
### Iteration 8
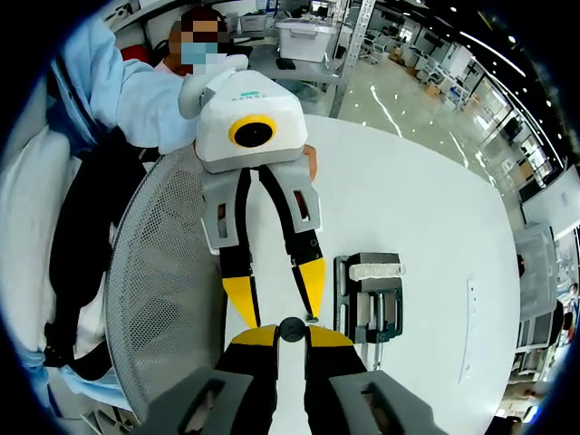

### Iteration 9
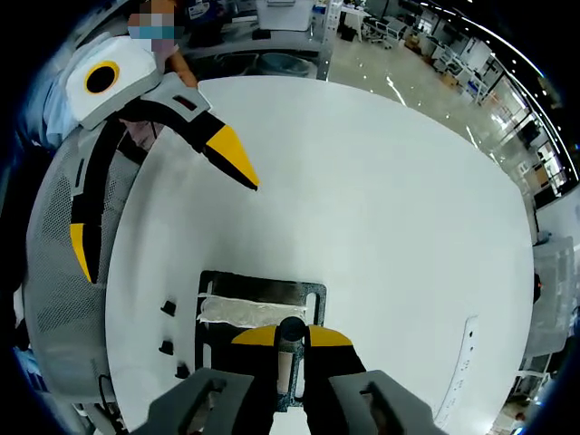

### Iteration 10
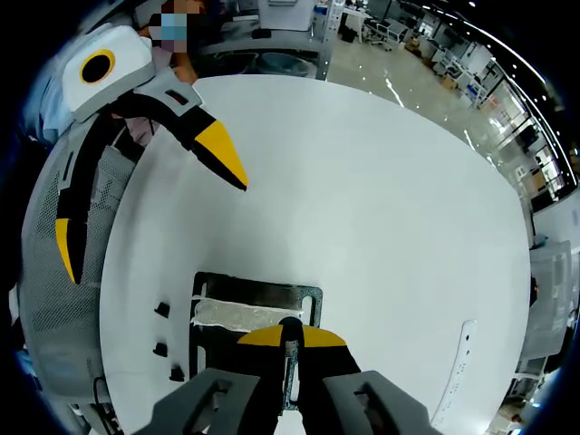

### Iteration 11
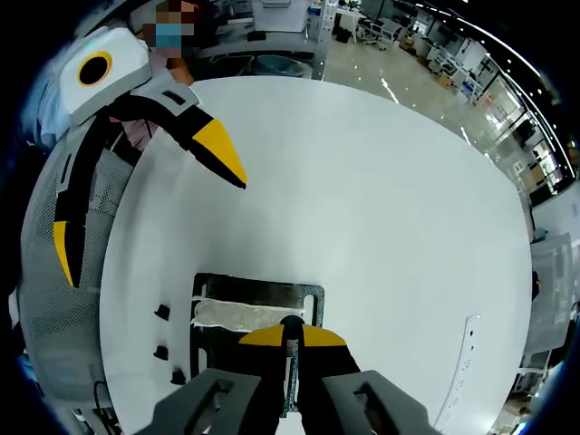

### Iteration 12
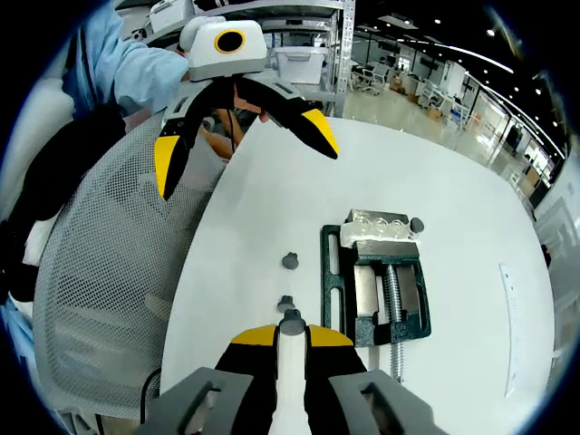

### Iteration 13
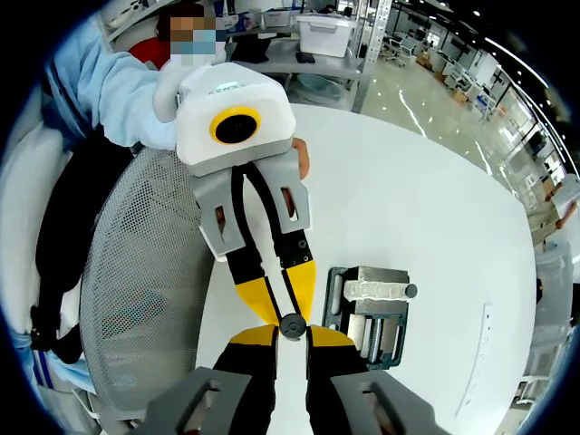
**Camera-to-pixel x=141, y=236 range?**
About 20.4 centimetres.

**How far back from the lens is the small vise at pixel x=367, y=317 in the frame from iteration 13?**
About 22.5 centimetres.

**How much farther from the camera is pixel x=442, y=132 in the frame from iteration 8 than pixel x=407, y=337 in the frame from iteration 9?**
190.6 centimetres.

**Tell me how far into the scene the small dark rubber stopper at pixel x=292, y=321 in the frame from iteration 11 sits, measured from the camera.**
About 11.8 centimetres.

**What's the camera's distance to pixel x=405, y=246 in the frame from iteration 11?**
About 21.6 centimetres.

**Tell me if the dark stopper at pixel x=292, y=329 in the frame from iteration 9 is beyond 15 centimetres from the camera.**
No.

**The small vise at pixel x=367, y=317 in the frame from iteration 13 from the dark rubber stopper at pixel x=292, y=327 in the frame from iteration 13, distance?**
About 15.6 centimetres.

